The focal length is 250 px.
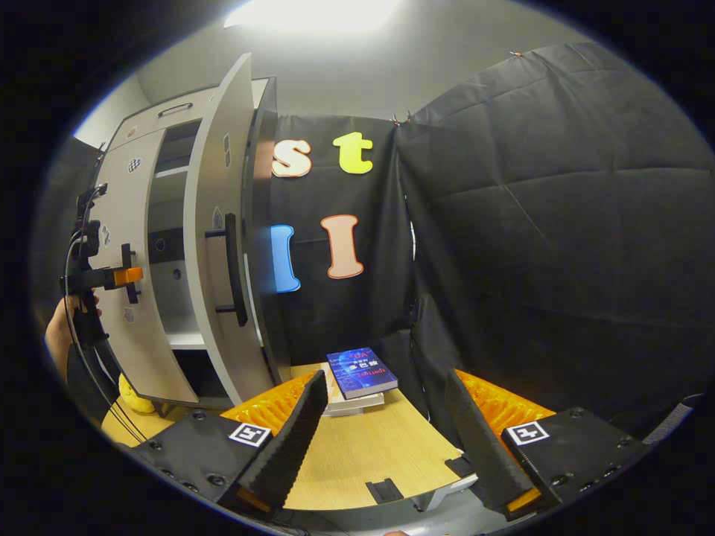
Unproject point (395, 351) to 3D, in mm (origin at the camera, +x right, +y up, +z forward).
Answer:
(176, -465, 1094)

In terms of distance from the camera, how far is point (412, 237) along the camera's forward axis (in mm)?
1052

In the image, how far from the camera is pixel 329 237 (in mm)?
1047

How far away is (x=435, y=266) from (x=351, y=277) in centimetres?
38.3

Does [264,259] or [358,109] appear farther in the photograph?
[358,109]

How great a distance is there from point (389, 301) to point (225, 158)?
0.96 metres

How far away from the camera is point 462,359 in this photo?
82.7 cm

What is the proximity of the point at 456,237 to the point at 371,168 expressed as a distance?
0.61 metres

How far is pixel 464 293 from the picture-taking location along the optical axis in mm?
759

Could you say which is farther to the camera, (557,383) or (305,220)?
(305,220)

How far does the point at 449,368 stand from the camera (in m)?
0.89

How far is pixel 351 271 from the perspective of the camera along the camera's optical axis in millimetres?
1083

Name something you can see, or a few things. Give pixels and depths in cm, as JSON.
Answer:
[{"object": "blue book", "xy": [361, 370], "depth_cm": 69.2}, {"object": "wooden worktop", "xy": [370, 454], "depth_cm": 41.8}]

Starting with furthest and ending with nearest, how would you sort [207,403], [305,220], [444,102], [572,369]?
[305,220] → [444,102] → [207,403] → [572,369]

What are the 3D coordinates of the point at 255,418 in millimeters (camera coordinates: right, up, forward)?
(-50, -76, 82)

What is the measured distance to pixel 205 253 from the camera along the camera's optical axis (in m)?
0.23

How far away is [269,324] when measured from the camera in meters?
0.51

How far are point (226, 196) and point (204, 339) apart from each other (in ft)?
0.75
